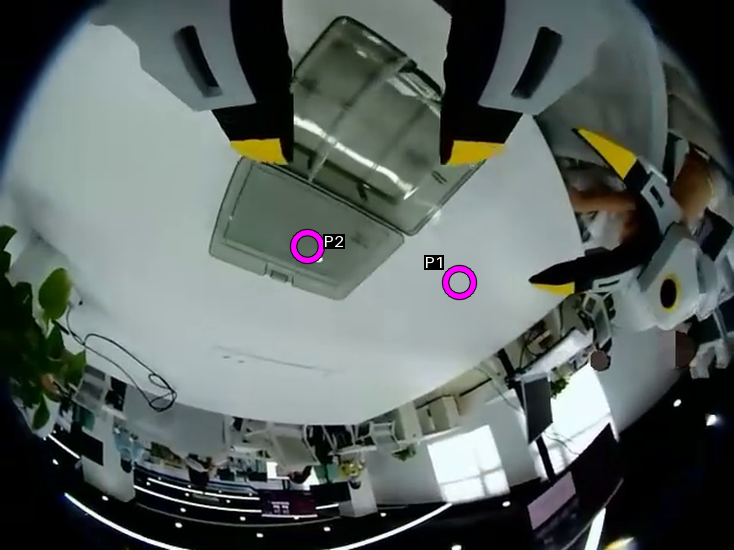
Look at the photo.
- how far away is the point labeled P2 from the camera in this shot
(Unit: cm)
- 23cm.
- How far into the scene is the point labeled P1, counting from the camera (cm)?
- 36cm.
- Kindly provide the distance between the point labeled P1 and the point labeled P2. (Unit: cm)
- 24cm.
